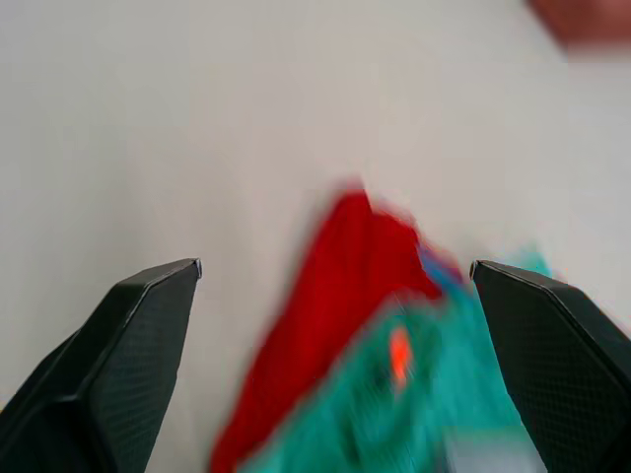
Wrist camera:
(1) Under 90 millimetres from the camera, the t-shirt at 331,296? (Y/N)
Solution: N
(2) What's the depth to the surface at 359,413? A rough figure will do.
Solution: It's roughly 165 millimetres from the lens.
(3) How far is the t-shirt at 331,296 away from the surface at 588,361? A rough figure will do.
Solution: About 149 millimetres apart.
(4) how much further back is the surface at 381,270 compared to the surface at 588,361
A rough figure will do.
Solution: Approximately 153 millimetres.
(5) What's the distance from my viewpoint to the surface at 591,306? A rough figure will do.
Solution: The camera is 67 millimetres from the surface at 591,306.
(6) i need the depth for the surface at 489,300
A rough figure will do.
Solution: Its depth is about 96 millimetres.
